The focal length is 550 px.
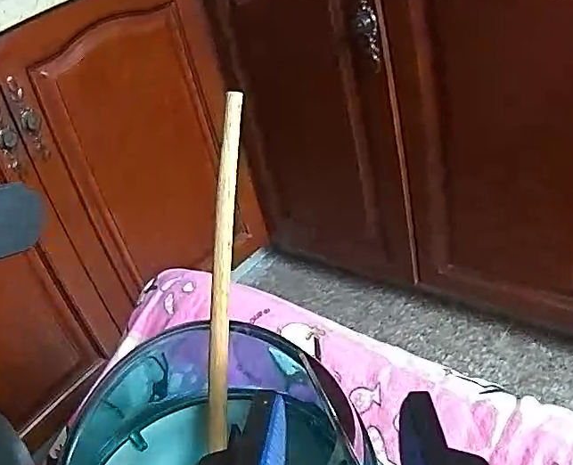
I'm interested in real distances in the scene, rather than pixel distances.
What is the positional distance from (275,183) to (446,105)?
46.8 centimetres

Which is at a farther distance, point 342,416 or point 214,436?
point 214,436

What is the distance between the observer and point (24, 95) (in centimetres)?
79.0

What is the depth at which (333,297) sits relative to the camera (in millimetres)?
1204

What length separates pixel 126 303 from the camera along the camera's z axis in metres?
1.04

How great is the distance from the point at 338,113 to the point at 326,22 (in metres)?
0.17

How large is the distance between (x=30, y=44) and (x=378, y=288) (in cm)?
84.9

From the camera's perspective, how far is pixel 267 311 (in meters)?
0.34

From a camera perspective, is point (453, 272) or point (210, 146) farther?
point (210, 146)

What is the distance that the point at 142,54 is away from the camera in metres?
0.94

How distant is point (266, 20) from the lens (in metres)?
0.92

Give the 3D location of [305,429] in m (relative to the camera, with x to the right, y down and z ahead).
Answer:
(0.006, 0.073, 0.194)

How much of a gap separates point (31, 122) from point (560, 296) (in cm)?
92.5

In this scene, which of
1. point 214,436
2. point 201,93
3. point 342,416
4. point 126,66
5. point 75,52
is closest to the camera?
point 342,416

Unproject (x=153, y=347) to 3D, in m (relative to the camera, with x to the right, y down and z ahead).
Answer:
(-0.050, 0.043, 0.200)

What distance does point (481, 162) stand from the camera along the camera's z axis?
81.6 cm

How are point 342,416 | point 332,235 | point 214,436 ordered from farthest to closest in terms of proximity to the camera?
point 332,235, point 214,436, point 342,416

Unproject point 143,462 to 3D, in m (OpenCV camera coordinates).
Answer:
(-0.061, 0.093, 0.207)

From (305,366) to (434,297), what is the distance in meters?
0.99

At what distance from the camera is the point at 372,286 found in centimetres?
119.6

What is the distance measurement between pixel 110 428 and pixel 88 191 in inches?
31.04

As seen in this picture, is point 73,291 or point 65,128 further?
point 73,291

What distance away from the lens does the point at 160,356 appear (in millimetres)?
203
